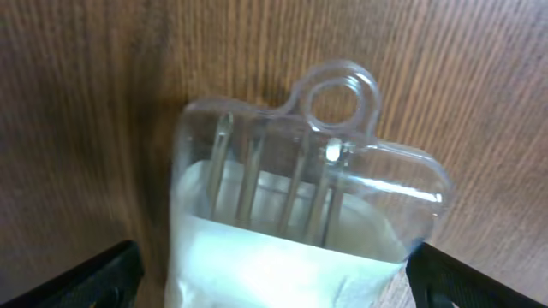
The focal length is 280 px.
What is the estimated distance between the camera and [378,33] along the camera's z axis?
81 mm

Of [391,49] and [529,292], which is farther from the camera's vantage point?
[529,292]

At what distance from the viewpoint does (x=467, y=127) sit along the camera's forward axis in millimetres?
93

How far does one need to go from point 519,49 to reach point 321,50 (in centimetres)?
5.9

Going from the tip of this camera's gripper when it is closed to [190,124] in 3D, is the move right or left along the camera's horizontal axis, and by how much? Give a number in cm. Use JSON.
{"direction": "left", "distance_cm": 2.6}

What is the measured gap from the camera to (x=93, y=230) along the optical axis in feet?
0.375

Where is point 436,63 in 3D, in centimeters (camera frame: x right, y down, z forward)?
(5.0, -2.7, 8.4)

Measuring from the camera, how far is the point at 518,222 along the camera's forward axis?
0.110 meters

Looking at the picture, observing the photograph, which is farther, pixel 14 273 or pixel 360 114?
pixel 14 273

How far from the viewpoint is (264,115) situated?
0.291ft

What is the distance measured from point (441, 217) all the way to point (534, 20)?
7.1 centimetres

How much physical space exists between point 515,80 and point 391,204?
5.5cm

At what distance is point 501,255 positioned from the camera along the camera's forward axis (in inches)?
4.66

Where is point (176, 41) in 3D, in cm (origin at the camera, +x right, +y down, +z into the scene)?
(-2.8, -3.3, 8.2)

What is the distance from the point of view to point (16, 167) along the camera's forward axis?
0.101 meters

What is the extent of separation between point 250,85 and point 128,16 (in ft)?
0.130

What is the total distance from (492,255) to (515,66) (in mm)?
81

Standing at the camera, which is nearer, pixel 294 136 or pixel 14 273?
pixel 294 136

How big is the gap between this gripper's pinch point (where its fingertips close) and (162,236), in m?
0.050

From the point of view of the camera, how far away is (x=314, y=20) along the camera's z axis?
0.079 meters

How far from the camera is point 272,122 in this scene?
0.089 meters

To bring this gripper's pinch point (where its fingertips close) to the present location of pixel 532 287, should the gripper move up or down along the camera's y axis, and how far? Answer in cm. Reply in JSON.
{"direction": "down", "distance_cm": 2.7}

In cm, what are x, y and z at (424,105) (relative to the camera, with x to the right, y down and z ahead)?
(5.0, -1.5, 9.0)

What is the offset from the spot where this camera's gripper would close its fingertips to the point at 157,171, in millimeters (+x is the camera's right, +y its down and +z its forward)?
(-41, -28, 6)

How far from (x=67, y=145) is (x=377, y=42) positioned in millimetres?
108
